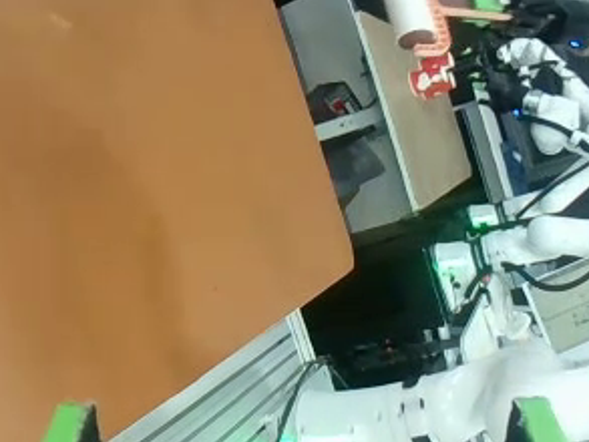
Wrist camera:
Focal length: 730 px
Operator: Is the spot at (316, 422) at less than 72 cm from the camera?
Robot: no
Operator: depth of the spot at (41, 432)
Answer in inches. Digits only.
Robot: 19.4
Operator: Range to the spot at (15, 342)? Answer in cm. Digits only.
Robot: 49.9
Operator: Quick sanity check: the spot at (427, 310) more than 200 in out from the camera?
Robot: no
